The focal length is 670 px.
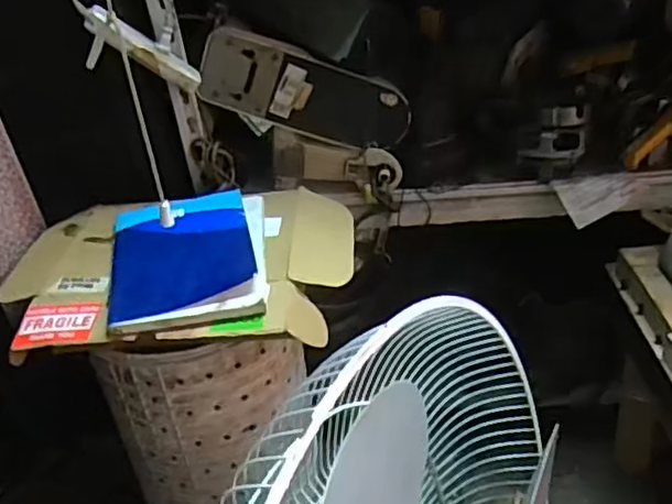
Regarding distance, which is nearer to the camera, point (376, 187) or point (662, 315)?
point (662, 315)

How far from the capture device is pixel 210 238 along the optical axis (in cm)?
72.4

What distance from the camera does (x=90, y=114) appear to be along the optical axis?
0.855m

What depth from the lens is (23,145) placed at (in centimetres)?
82.7

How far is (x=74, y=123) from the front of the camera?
33.43 inches

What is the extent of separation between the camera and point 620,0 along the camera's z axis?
0.903 metres

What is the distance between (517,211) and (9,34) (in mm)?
659

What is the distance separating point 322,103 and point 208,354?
342 millimetres

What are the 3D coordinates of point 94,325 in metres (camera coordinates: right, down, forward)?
(-0.233, 0.070, 0.643)

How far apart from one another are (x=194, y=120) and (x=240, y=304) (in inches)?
12.40

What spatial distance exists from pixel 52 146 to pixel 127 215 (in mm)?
150

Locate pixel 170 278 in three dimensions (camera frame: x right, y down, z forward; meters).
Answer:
(-0.166, 0.027, 0.668)

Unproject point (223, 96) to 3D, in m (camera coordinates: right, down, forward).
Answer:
(-0.139, -0.192, 0.824)

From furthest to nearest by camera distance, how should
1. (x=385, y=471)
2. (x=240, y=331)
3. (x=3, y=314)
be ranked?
(x=3, y=314), (x=240, y=331), (x=385, y=471)

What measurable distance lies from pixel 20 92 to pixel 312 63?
1.163 ft

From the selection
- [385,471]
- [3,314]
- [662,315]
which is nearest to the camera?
[385,471]

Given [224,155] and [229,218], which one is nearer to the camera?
[229,218]

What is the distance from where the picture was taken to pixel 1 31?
77.5 cm

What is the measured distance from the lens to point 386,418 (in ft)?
0.969

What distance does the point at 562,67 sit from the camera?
3.049 ft

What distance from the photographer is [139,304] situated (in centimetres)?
64.1

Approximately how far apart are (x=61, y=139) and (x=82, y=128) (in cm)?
2.9
